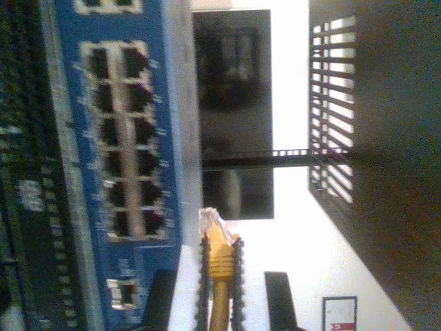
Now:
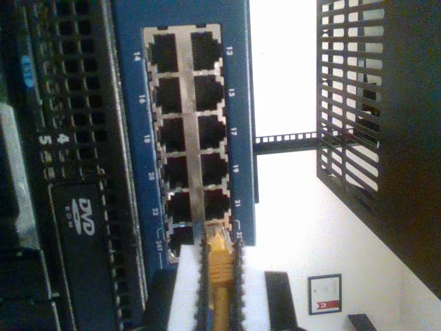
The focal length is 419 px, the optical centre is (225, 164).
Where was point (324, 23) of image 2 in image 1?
[315, 43]
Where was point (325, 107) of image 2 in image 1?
[317, 125]
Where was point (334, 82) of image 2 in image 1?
[324, 101]
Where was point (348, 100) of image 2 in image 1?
[332, 118]
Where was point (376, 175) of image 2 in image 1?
[351, 188]
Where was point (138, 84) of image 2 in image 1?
[78, 88]
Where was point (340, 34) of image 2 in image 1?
[327, 55]
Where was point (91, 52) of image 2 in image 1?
[36, 61]
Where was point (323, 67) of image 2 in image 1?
[314, 86]
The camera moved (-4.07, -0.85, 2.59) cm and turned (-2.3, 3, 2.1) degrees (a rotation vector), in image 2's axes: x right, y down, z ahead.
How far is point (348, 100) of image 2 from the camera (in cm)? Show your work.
Match in image 1: (332, 118)
Lens distortion: small
Corrected for the turn = (332, 118) rotated by (2.3, -3, -2.1) degrees = (307, 98)
Disparity in x = 307 − 348 = -41 px
Pixels from centre = 307 − 225 = 82 px
Depth = (focal length × move right − pixels from centre × move ahead) ÷ disparity = (419 × (-4.07) − 82 × 2.59) ÷ (-41) = (-1705.33 − 212.38) ÷ (-41) = -1917.71 ÷ (-41) = 46.8 cm
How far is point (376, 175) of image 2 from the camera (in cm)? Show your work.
Match in image 1: (351, 188)
Lens distortion: small
Corrected for the turn = (351, 188) rotated by (2.3, -3, -2.1) degrees = (328, 167)
Disparity in x = 328 − 376 = -48 px
Pixels from centre = 328 − 225 = 103 px
Depth = (focal length × move right − pixels from centre × move ahead) ÷ disparity = (419 × (-4.07) − 103 × 2.59) ÷ (-48) = (-1705.33 − 266.77) ÷ (-48) = -1972.1 ÷ (-48) = 41.1 cm
